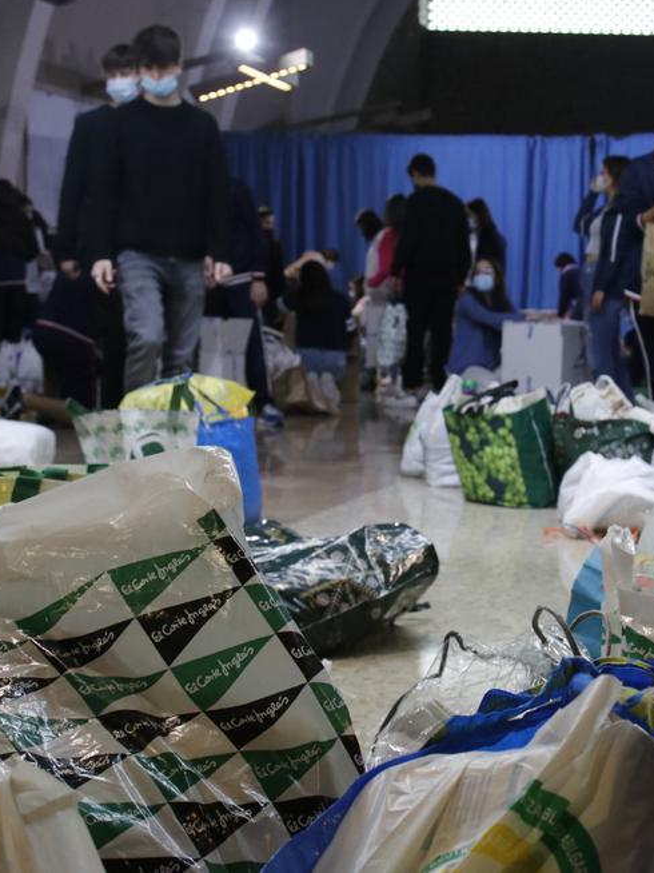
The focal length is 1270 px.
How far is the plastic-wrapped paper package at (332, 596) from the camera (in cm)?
253.7
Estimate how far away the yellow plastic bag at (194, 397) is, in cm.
372.3
